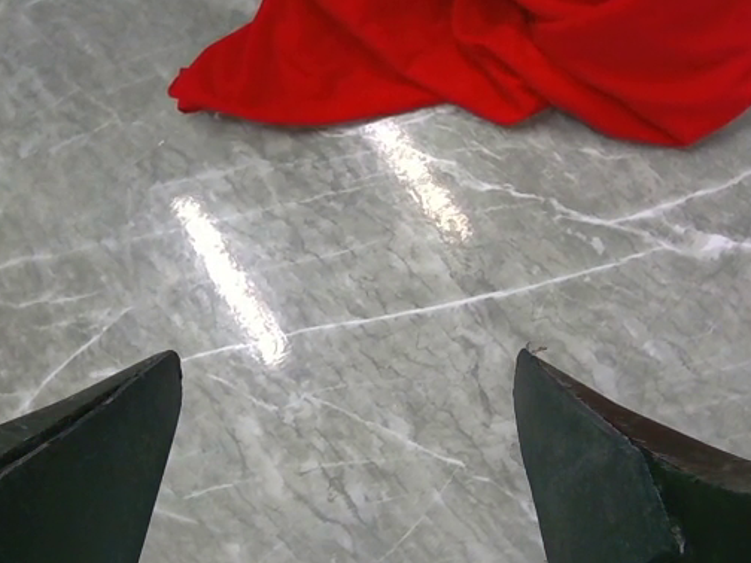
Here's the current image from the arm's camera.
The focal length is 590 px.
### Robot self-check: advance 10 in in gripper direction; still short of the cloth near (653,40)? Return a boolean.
False

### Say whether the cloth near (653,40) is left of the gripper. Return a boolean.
False

